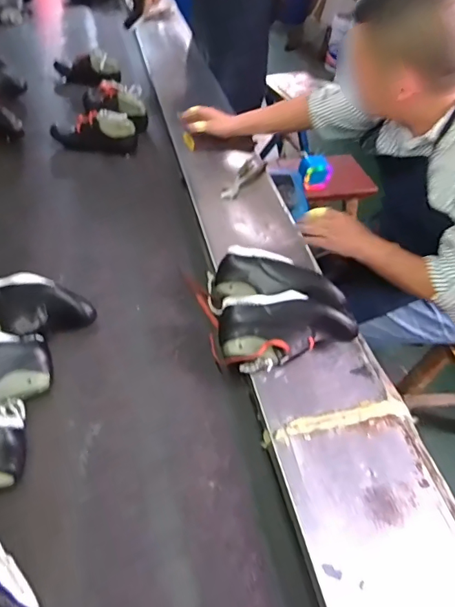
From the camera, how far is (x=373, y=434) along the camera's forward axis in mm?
781

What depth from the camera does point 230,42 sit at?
1.484m

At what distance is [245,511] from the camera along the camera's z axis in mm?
720

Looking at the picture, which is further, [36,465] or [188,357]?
[188,357]

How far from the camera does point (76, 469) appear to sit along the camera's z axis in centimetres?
72.5

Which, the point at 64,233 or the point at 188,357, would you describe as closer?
the point at 188,357

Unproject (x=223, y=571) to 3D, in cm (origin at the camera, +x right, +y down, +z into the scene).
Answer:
(-0.8, 35.8, 67.3)

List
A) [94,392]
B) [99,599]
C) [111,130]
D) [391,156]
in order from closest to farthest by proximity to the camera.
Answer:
1. [99,599]
2. [94,392]
3. [391,156]
4. [111,130]

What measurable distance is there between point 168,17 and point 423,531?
1.945 meters

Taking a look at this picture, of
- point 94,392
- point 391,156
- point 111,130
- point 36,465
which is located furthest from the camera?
point 111,130

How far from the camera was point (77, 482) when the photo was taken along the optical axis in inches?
28.01

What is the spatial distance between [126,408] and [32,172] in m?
0.694

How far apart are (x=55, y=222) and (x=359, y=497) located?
0.845 meters

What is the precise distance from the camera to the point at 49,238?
40.71 inches

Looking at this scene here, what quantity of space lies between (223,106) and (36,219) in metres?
0.758

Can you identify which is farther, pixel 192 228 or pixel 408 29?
pixel 192 228

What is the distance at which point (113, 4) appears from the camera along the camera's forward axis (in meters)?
1.979

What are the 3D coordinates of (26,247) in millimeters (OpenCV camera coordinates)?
(-462, -130, 1004)

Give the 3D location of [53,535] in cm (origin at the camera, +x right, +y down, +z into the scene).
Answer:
(-24.4, 31.8, 66.3)

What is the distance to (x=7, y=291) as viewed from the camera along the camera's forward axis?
0.800m

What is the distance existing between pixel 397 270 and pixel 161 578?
64.7 centimetres

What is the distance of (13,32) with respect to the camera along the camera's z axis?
5.433ft

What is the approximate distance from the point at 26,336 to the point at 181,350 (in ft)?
0.913
